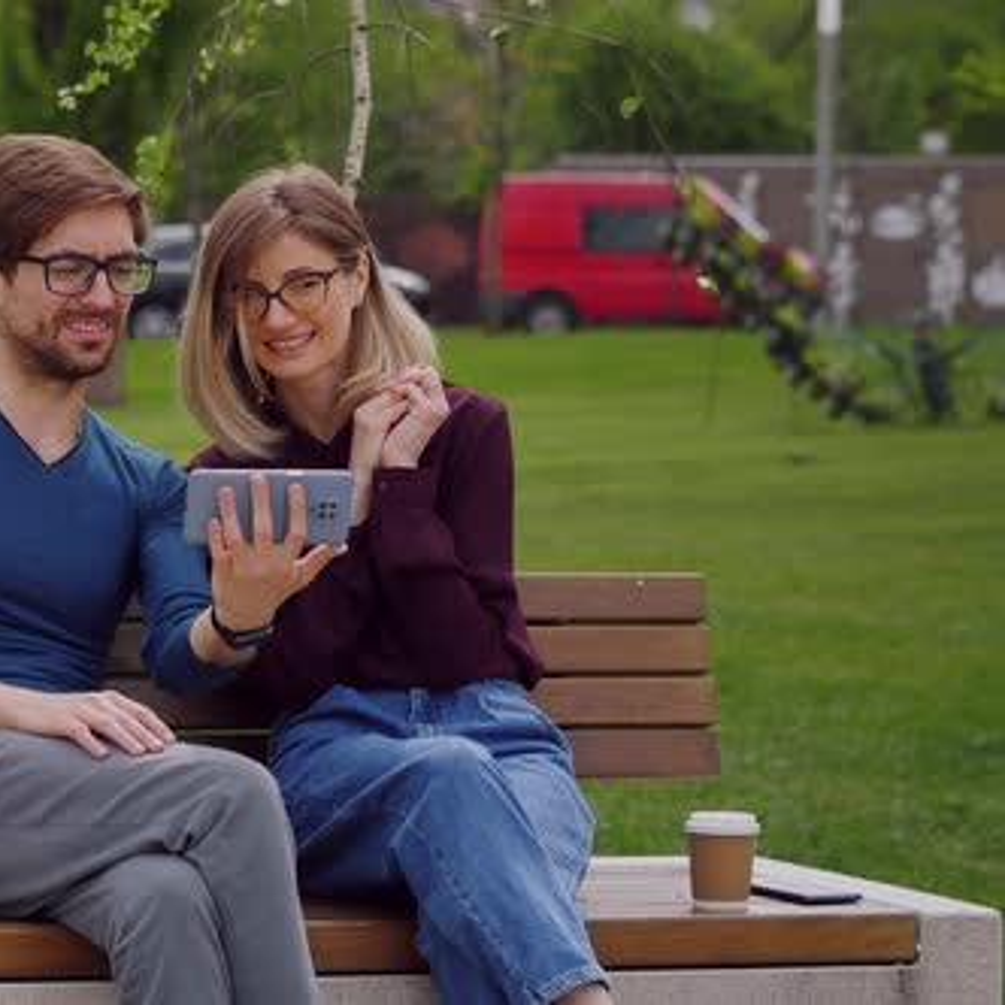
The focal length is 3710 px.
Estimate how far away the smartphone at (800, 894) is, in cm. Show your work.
Opposite edges: (749, 889), (859, 902)
Actual size parallel to the image plane ≈ 16.3 cm
Size in the image = sqrt((859 - 749)^2 + (902 - 889)^2) = 111 px
Depth = focal length * actual size / size in the image = 3710 * 16.3 / 111 = 544.8 cm
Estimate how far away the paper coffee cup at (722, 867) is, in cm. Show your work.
Opposite edges: (722, 810), (722, 912)
Actual size parallel to the image plane ≈ 14.6 cm
Size in the image = 912 - 810 = 102 px
Depth = focal length * actual size / size in the image = 3710 * 14.6 / 102 = 531.0 cm
